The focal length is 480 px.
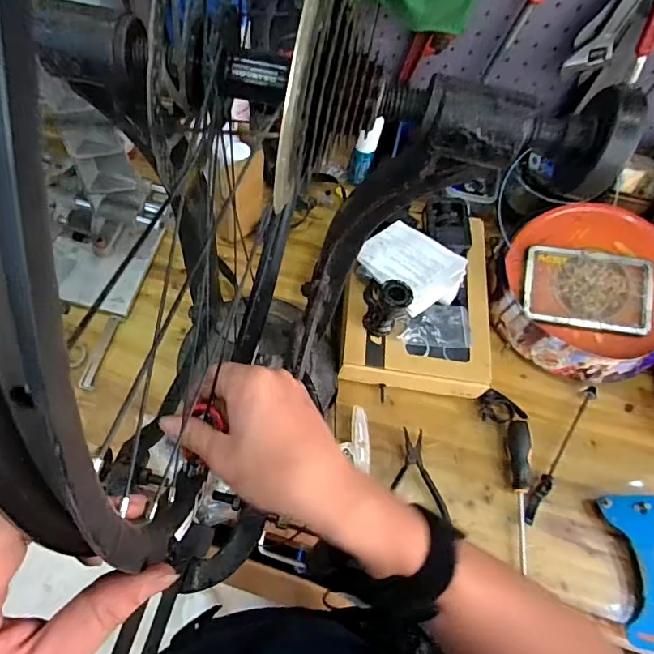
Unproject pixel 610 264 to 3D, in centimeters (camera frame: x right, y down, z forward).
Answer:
(43.9, -9.3, 84.4)

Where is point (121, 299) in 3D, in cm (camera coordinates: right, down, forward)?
(-34.6, -4.5, 76.2)

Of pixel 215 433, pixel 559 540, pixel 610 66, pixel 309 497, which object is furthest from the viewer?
pixel 610 66

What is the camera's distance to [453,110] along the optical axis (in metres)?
0.29

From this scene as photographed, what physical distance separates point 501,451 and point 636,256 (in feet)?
1.27

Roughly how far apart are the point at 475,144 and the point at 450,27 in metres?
0.60

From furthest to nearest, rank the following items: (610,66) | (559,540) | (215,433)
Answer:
(610,66)
(559,540)
(215,433)

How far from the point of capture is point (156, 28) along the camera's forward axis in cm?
23.5

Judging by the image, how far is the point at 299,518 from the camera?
10.29 inches

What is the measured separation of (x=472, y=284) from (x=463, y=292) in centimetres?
2.0

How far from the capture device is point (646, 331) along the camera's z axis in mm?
826

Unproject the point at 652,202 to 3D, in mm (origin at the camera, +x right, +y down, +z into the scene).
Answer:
(540, -205, 924)

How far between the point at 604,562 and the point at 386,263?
0.53m

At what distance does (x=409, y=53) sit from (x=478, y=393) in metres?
0.57

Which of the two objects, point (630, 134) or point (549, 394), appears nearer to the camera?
point (630, 134)

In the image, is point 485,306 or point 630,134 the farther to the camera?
point 485,306

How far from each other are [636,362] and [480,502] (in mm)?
318

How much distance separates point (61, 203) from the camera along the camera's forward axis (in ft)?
2.43

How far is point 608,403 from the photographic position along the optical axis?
2.721 ft

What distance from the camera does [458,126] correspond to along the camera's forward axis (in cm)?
29.4

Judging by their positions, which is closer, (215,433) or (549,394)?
(215,433)

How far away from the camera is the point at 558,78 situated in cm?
85.2

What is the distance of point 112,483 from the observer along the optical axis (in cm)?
31.8
